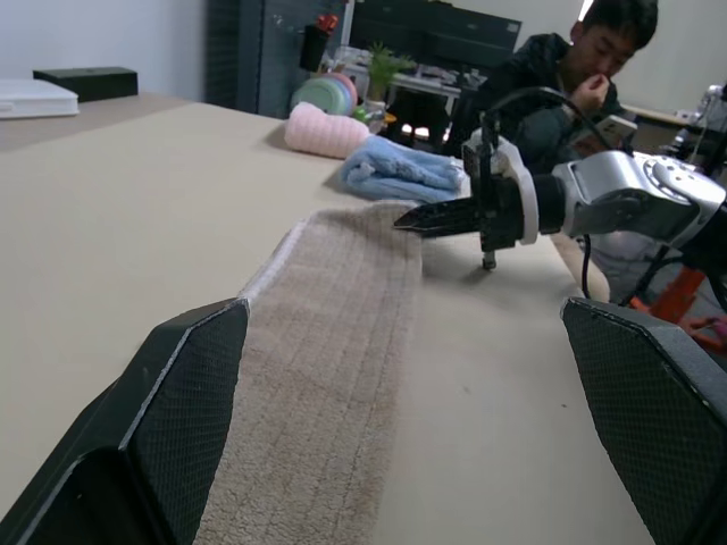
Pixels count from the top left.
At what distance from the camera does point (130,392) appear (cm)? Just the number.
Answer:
6.2
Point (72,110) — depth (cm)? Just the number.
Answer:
60.0
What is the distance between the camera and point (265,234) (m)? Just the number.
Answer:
0.383
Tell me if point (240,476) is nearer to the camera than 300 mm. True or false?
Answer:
True
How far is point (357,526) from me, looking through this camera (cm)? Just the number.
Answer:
17.0
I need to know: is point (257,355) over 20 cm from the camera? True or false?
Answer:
True
